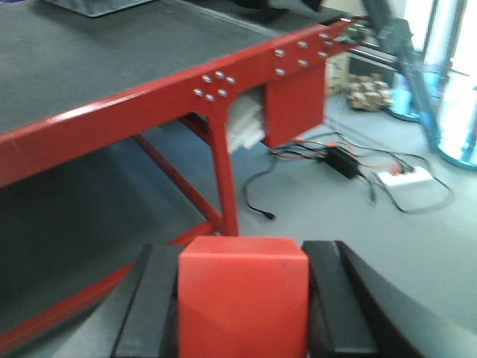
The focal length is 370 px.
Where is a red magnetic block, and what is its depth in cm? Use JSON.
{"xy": [244, 285], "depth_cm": 9.8}
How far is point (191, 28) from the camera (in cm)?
116.7
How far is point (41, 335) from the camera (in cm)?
119.6
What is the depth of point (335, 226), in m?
1.450
